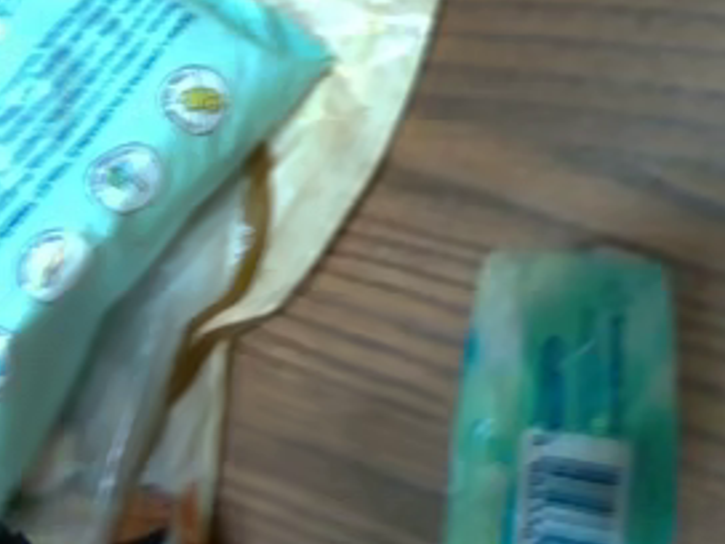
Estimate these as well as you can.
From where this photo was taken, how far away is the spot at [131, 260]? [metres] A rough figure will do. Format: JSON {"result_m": 0.17}
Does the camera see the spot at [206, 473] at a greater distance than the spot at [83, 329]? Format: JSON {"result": true}
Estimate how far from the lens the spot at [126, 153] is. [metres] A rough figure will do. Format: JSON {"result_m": 0.16}
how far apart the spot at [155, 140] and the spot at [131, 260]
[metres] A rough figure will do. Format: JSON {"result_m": 0.02}
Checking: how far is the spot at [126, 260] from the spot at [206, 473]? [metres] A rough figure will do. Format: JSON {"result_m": 0.05}
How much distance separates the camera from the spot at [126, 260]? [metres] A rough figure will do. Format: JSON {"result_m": 0.16}
